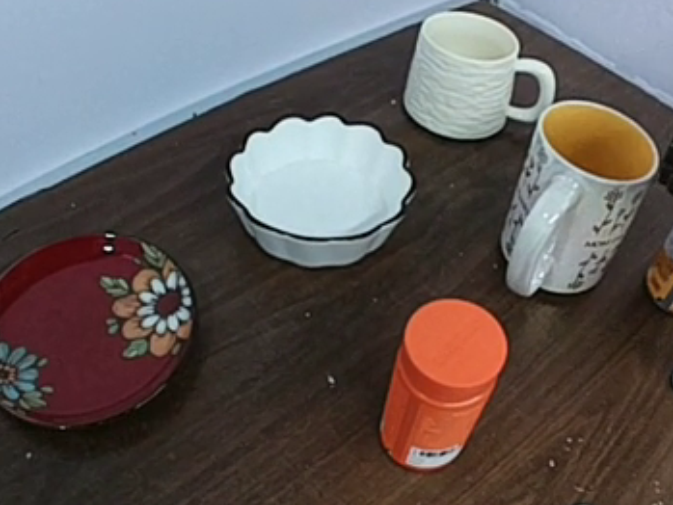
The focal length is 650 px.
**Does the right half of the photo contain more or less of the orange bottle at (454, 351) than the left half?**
More

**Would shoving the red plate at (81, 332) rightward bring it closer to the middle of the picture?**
Yes

